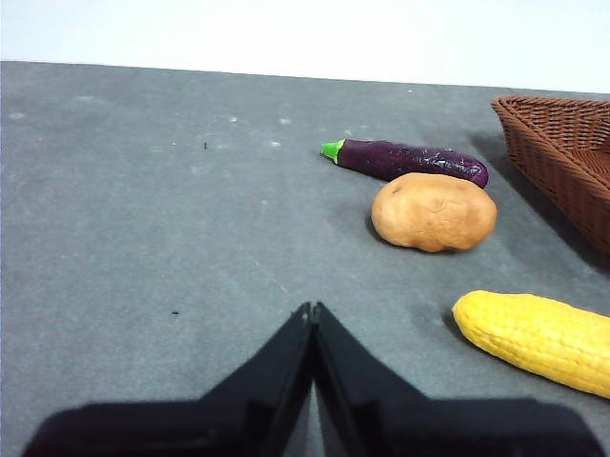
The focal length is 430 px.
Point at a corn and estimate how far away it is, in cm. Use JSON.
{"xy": [538, 339], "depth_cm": 23.7}
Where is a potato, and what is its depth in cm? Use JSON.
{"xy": [434, 212], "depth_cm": 31.8}
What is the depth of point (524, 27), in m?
0.72
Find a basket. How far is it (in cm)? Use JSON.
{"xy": [564, 162], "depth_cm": 37.3}
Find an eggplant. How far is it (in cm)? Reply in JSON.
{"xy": [405, 160], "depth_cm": 42.1}
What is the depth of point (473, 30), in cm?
71.6
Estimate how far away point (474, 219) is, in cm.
32.1
